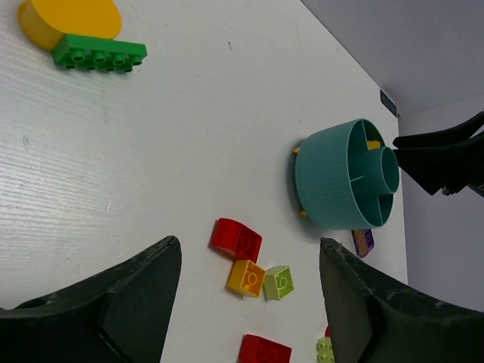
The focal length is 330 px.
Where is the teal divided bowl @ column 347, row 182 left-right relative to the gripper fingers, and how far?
right: 11 cm

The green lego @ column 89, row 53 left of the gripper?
yes

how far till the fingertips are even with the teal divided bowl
roughly 19 cm

